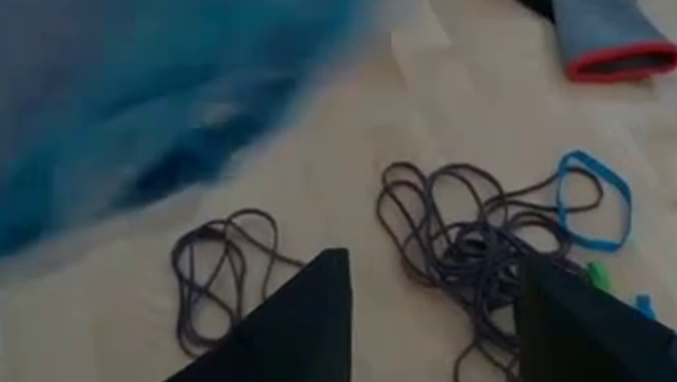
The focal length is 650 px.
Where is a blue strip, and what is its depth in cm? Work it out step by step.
Position in the image: (580, 157)
Endpoints: (556, 201), (632, 201)
Apparent span = 632 − 556 = 76 px
Actual span ≈ 4.8 cm
Depth = focal length × actual span / apparent span = 650 × 4.8 / 76 = 41.1 cm
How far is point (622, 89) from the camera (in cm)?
45.0
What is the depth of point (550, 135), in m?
0.421
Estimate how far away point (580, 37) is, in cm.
44.7
